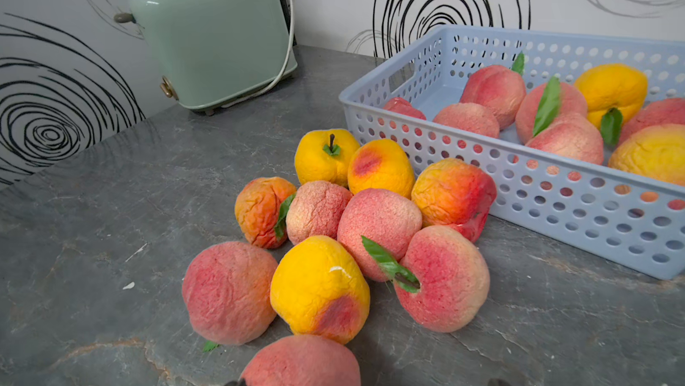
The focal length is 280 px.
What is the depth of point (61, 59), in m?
0.48
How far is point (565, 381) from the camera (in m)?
0.19
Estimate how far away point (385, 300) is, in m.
0.24
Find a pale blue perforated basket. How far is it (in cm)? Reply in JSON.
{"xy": [602, 212], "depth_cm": 21.6}
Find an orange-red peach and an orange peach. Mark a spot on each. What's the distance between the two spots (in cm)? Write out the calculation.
Orange-red peach: at (444, 259), depth ≈ 18.0 cm
Orange peach: at (382, 215), depth ≈ 20.7 cm
Difference across the image ≈ 4.7 cm
Depth difference = 20.7 - 18.0 = 2.7 cm
Total distance = √(difference across the image² + depth difference²) = √(4.7² + 2.7²) = 5.4 cm
